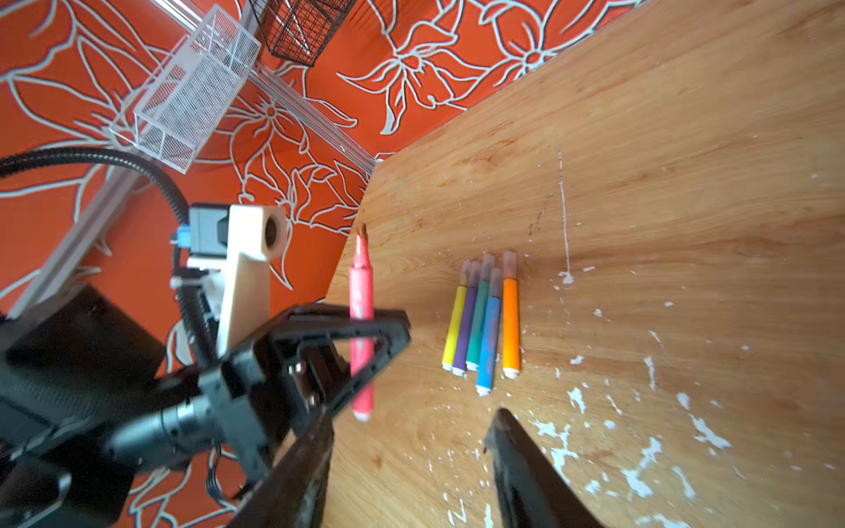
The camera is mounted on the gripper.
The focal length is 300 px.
**Would a sideways shift to the camera's right take the gripper toward or away from the blue pen at [494, 301]?**
toward

**If the red pen at [359, 270] and the blue pen at [494, 301] were slid sideways until both sat on one line of sight from the camera, which would be hidden behind the other, the blue pen at [494, 301] or the red pen at [359, 270]?**
the blue pen

**If we want the red pen at [359, 270] and the orange pen at [508, 261] less likely to touch, which way should the orange pen at [508, 261] be nudged sideways in the picture, left or right?**
right

**In the camera image, if the gripper moves a little to the left, is it moving away from or toward the green pen at [476, 336]?**
away from

**Of the red pen at [359, 270] and the blue pen at [494, 301], is the red pen at [359, 270] the one that isn't nearer the camera?**
no

